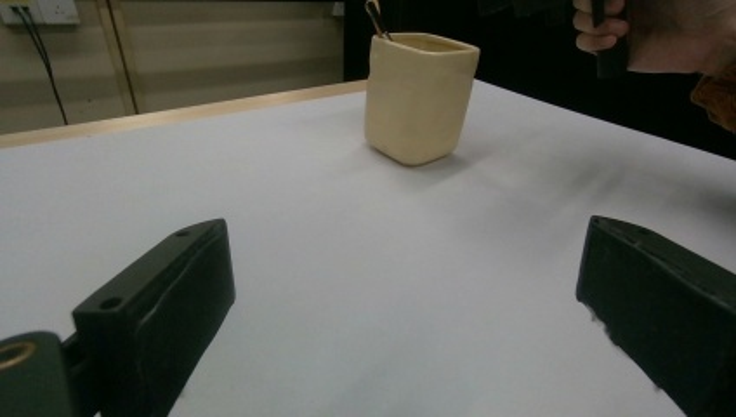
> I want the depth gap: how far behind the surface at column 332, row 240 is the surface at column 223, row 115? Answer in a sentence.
Subtracting the depth of the surface at column 332, row 240 from that of the surface at column 223, row 115 gives 17.0 centimeters.
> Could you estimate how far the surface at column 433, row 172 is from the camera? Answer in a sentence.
The camera sees the surface at column 433, row 172 at a depth of 37.3 centimeters.
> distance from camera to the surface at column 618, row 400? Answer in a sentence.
From the viewpoint of this photo, the surface at column 618, row 400 is 18.7 centimeters away.
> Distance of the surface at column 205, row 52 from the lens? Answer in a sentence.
The range from the camera to the surface at column 205, row 52 is 141.3 centimeters.
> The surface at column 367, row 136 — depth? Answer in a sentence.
The surface at column 367, row 136 lies at roughly 39.6 centimeters from the camera.
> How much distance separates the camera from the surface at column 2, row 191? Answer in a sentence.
Judging by eye, the surface at column 2, row 191 is 27.7 centimeters from the camera.
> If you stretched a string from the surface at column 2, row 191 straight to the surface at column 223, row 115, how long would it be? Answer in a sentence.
The segment joining the surface at column 2, row 191 and the surface at column 223, row 115 has a length of 21.4 centimeters.
